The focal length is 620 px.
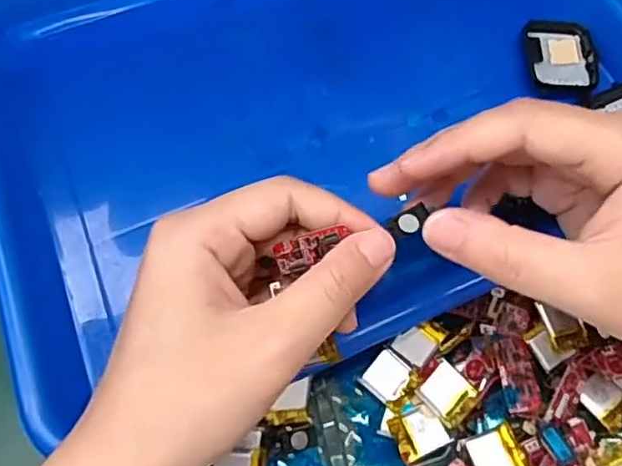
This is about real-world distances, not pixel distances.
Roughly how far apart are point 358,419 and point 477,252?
0.371ft

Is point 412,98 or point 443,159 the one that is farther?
point 412,98

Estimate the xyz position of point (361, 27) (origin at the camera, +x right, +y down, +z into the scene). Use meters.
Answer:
(0.028, -0.114, 0.331)

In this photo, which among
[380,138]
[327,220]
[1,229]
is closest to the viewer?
[327,220]

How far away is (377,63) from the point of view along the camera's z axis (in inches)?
12.74

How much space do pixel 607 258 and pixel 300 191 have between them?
10.3cm

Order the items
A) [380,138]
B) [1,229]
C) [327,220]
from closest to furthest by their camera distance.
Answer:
[327,220] < [1,229] < [380,138]

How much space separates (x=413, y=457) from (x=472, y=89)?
6.90 inches

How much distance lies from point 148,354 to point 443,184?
120mm

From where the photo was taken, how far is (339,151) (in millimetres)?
305

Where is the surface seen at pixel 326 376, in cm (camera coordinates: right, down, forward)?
(0.7, 5.9, 27.8)

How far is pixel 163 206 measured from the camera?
0.298 metres

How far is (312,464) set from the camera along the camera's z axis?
0.916 feet

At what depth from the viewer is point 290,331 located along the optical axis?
197 millimetres

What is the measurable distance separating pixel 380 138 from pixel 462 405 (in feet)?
0.418

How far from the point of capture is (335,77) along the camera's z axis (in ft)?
1.051

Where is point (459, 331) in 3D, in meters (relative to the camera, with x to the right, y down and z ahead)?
(0.064, 0.040, 0.273)

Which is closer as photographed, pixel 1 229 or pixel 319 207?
pixel 319 207

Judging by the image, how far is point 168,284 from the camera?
199mm

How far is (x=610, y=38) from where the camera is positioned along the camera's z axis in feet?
1.021

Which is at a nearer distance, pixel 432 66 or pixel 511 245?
pixel 511 245

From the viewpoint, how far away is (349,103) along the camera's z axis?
0.315 metres

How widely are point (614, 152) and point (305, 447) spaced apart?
6.77 inches
